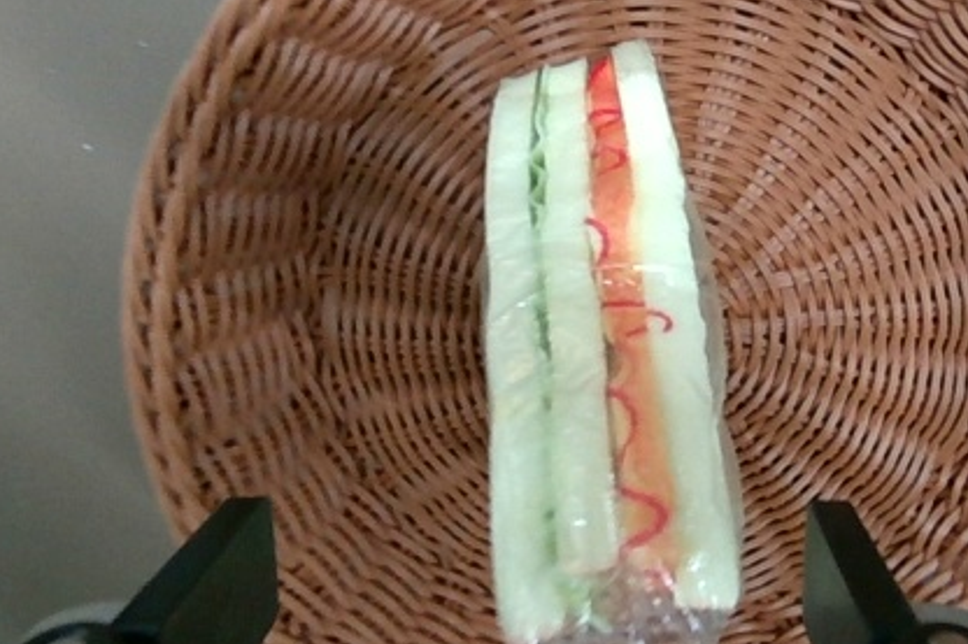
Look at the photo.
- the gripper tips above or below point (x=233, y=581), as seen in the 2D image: Above.
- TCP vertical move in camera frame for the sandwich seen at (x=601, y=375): Up.
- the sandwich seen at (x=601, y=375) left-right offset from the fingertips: Right: 1 cm.
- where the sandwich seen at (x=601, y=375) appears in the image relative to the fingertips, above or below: Above.
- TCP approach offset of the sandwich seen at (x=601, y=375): 3 cm.
